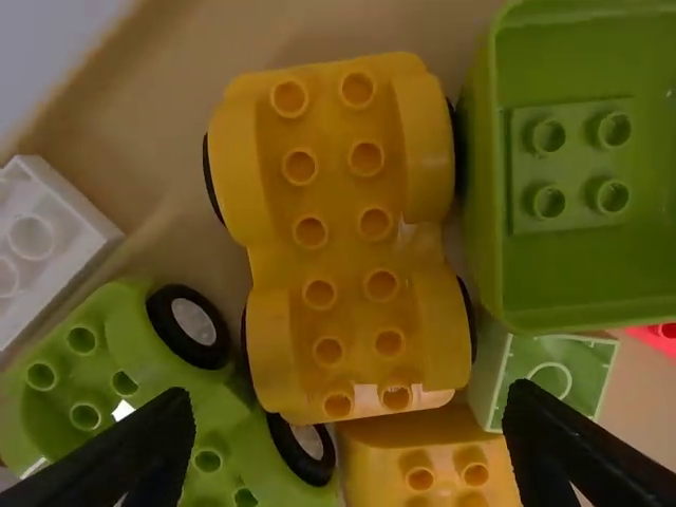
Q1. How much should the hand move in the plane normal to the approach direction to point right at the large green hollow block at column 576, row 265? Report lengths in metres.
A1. 0.056 metres to the right, 0.027 metres up

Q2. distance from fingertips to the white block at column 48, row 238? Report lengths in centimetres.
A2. 9.8 centimetres

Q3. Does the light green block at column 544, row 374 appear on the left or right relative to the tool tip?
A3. right

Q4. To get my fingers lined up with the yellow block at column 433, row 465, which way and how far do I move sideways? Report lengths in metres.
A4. 0.026 metres to the right

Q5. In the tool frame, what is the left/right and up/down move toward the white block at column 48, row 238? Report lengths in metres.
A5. 0.087 metres to the left, 0.026 metres up

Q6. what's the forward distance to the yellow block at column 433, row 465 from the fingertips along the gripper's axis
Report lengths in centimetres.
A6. 1.4 centimetres

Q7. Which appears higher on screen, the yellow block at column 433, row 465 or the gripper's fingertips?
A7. the gripper's fingertips

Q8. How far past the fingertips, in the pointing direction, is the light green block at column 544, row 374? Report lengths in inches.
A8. 0.9 inches

